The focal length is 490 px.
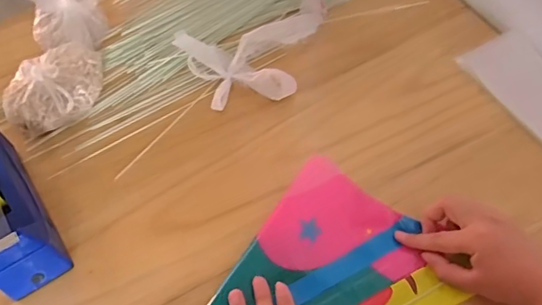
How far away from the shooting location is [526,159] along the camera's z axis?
625 mm

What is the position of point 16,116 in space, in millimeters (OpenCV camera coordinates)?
(-326, -47, 622)

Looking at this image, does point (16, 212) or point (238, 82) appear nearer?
point (16, 212)

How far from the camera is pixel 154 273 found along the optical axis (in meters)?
0.551

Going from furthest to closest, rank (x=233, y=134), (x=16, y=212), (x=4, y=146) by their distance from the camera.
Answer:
1. (x=233, y=134)
2. (x=4, y=146)
3. (x=16, y=212)

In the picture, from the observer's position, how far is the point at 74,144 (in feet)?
2.072

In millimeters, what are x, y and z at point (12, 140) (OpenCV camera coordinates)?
(-342, -16, 639)

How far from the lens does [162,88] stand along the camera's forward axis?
2.236 ft

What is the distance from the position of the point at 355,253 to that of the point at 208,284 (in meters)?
0.168

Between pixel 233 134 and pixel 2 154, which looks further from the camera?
pixel 233 134

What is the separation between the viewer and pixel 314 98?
0.686 meters

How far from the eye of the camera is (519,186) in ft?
2.050

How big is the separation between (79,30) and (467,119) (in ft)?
1.812

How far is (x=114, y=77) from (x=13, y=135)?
0.506 ft

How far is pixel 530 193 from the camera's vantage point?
0.618 meters

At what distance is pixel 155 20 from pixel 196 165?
268 mm

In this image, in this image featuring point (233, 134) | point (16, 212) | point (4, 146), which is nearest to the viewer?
point (16, 212)

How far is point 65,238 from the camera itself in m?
0.559

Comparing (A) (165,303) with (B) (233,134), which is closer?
(A) (165,303)

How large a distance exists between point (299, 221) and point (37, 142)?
35.9 cm

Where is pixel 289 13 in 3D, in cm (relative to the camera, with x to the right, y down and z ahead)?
(2.6, -20.5, 74.3)

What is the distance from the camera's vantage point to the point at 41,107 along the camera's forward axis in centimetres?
62.6

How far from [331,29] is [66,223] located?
0.443m
